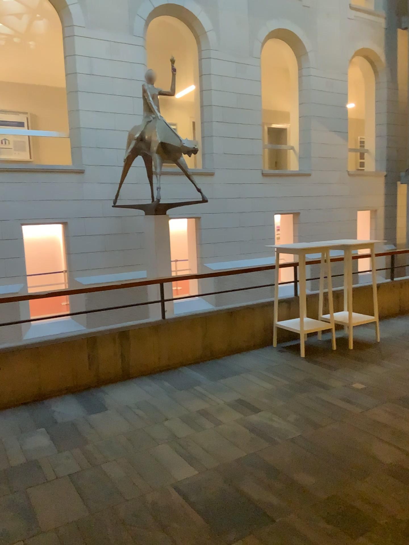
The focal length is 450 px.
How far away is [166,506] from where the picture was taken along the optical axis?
241 cm

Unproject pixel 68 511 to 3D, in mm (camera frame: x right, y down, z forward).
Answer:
(-722, 1304, 2414)

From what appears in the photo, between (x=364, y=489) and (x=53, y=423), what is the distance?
224cm

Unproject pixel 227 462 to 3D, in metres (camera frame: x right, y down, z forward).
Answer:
(0.15, 1.22, 2.83)

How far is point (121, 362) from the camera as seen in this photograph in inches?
174

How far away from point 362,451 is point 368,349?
89.7 inches

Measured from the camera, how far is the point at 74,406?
12.3 ft

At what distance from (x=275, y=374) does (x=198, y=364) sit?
0.88 meters

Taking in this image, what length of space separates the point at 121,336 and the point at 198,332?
87 centimetres

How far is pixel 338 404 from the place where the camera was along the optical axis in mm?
3586

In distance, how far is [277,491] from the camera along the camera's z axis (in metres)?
2.51

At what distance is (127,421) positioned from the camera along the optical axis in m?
3.43

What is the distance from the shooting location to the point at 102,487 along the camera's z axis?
2617 millimetres

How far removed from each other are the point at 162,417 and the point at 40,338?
142 centimetres

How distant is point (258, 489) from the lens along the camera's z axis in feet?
8.30

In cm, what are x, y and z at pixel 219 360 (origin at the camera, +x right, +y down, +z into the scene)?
(17, 102, 497)

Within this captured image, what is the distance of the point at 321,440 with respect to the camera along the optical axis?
304 cm
